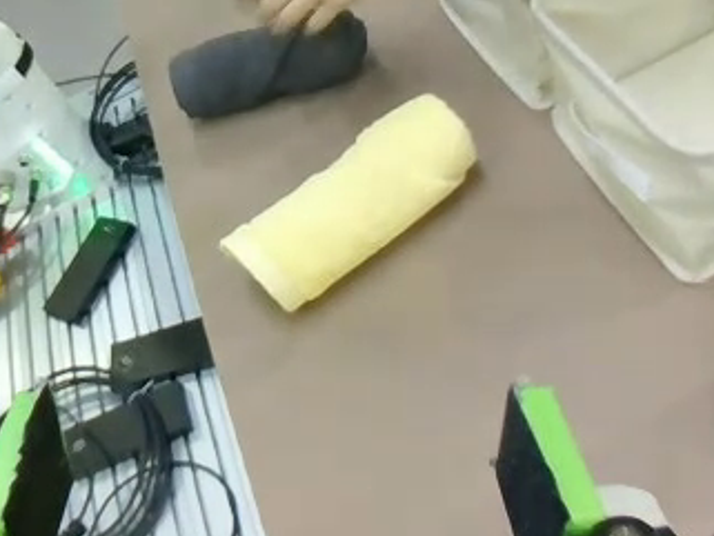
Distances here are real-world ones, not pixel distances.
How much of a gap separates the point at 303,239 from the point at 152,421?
1.017ft

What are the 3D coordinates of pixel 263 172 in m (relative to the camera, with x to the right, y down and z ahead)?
(-0.092, -0.094, 0.790)

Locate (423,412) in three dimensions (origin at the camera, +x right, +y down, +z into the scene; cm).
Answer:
(5.1, 10.8, 59.8)

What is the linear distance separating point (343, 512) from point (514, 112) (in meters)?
0.390

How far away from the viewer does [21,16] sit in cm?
294.4

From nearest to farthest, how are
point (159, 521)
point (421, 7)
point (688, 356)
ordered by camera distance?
point (688, 356), point (159, 521), point (421, 7)

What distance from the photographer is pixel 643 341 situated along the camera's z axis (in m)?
0.573

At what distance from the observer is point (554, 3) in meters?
0.615

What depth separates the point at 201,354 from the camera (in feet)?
2.808

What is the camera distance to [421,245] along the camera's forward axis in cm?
68.3

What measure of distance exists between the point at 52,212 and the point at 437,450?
71.6 centimetres

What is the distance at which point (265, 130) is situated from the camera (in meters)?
0.824

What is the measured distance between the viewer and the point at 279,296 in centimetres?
63.8

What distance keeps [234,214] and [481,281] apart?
0.846 ft

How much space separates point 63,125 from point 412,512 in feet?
2.506

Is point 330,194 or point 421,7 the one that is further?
point 421,7

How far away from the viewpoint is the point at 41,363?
36.72 inches

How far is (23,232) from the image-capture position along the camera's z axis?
1.047 metres

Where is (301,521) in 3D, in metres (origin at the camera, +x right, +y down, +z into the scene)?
(-0.038, 0.188, 0.578)

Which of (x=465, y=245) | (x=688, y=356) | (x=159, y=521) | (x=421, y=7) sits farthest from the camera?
(x=421, y=7)

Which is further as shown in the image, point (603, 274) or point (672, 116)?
point (672, 116)

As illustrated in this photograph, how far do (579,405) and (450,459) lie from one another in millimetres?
100

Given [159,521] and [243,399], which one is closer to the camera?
[243,399]
